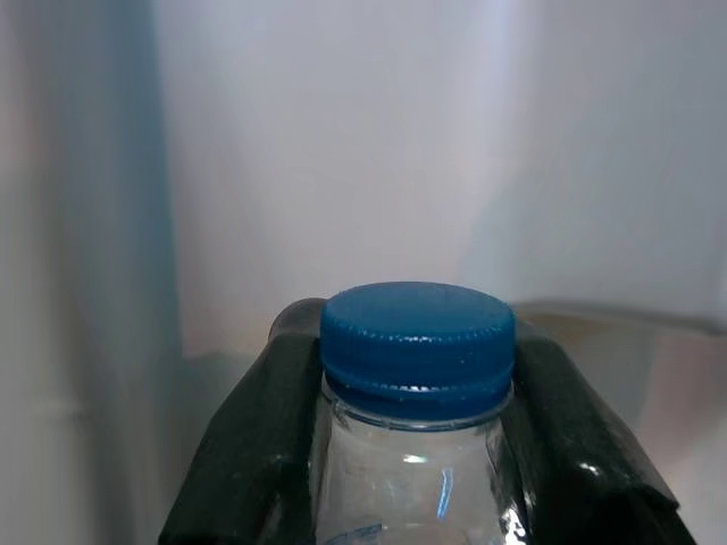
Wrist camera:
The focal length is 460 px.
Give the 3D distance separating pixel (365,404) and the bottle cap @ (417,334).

1.2 centimeters

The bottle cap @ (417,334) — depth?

6.0 centimeters

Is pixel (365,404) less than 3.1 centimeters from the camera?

Nope

